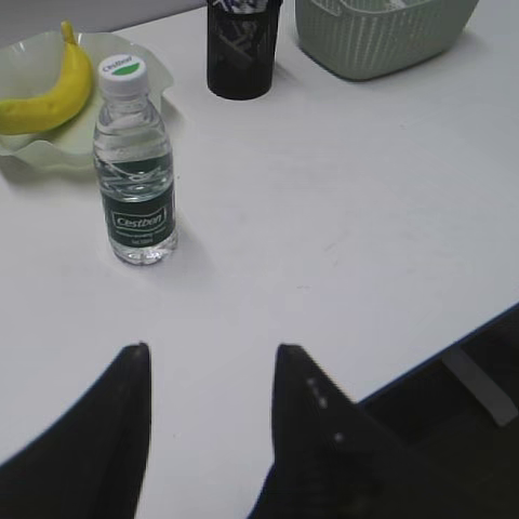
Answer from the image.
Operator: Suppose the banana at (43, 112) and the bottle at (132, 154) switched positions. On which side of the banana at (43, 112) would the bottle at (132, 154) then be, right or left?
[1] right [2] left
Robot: [2] left
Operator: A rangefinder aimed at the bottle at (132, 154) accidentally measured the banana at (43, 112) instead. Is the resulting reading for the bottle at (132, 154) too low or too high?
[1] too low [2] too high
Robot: [2] too high
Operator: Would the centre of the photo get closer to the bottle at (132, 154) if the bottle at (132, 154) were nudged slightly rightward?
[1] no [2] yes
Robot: [2] yes
